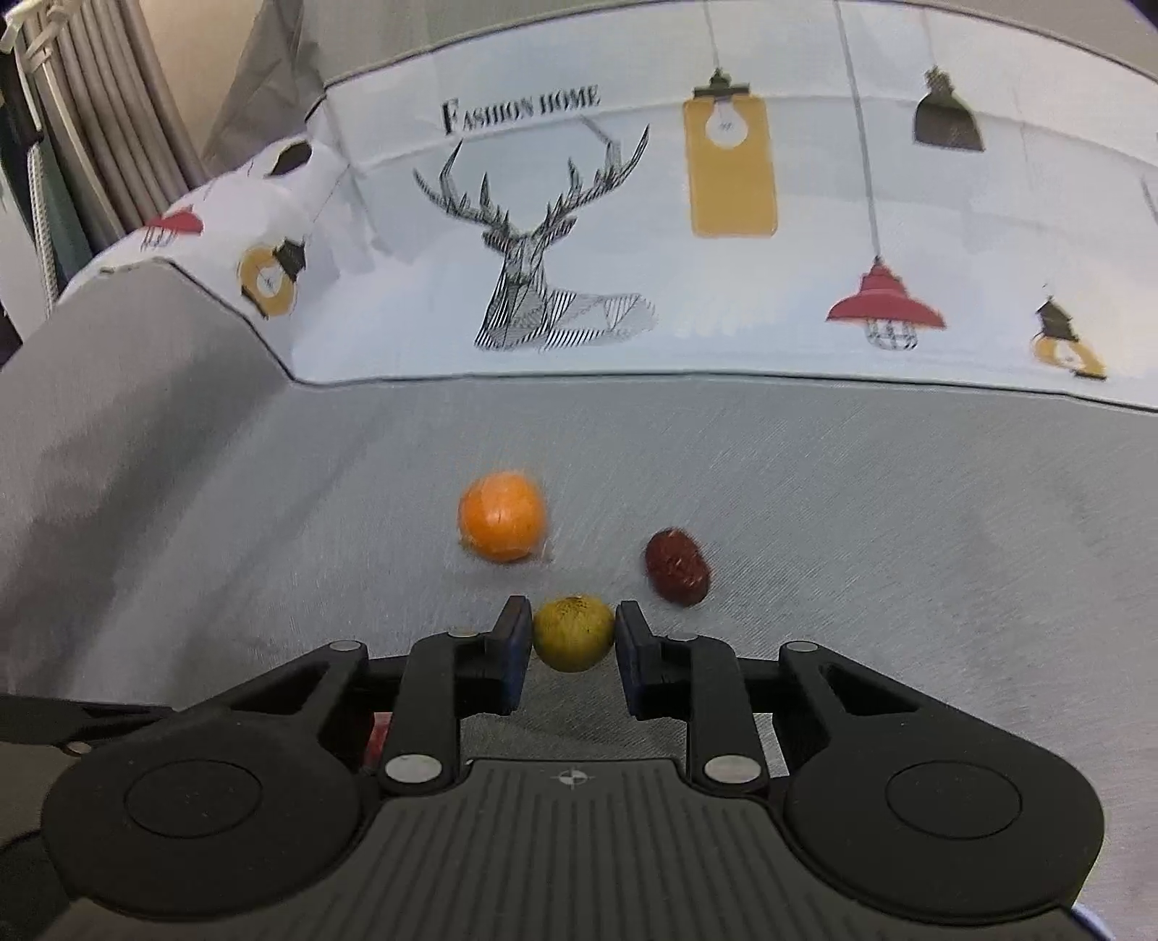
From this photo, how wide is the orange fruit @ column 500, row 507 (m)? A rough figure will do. Looks like 0.04 metres.
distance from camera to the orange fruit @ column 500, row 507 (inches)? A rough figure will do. Estimated at 9 inches.
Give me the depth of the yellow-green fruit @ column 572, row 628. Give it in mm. The depth is 133 millimetres.
